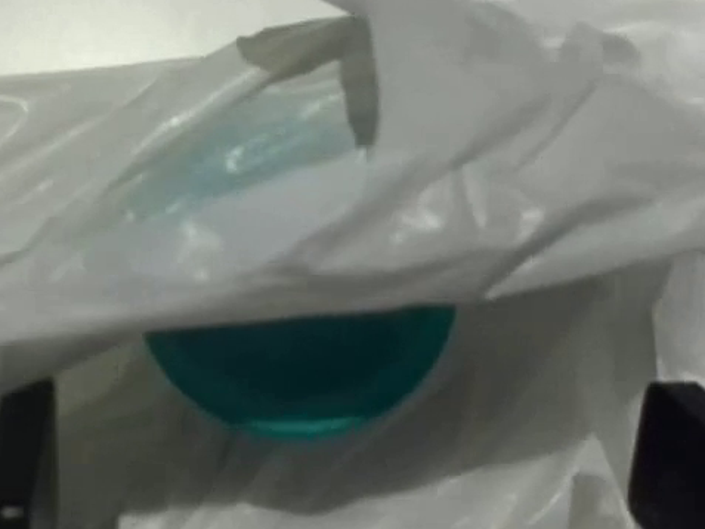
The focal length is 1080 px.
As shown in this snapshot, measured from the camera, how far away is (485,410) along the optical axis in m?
0.223

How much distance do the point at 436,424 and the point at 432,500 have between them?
0.015 metres

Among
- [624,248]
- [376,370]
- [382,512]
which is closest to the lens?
[624,248]

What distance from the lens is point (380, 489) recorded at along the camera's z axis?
219 millimetres

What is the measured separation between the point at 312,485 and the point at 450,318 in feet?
0.201

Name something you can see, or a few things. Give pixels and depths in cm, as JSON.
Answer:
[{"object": "teal-topped jar", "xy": [305, 368], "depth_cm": 16.6}]

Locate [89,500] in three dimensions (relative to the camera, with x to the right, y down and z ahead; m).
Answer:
(-0.052, 0.047, 0.210)

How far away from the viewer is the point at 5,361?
0.137 metres

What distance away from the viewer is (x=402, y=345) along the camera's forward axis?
170 millimetres

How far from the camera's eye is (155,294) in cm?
13.3

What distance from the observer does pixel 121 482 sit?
8.33 inches

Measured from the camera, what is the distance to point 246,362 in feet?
0.540

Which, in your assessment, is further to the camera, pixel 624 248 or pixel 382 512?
pixel 382 512

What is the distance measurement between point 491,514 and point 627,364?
3.9 centimetres

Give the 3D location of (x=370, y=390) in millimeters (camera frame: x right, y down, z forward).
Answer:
(2, 19, 168)

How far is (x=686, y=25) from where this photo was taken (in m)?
0.188

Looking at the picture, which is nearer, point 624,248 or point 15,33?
point 624,248

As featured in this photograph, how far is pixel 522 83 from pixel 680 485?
0.059 m
